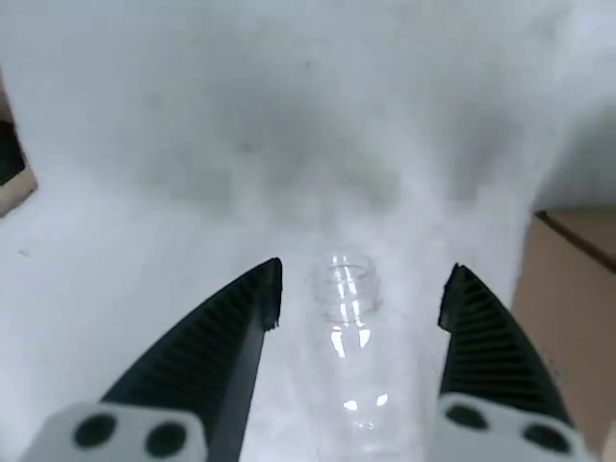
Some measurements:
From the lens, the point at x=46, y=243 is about 157 mm away.
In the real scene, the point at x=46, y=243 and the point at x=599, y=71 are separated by 203 mm, point to point.
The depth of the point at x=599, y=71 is 152 mm.
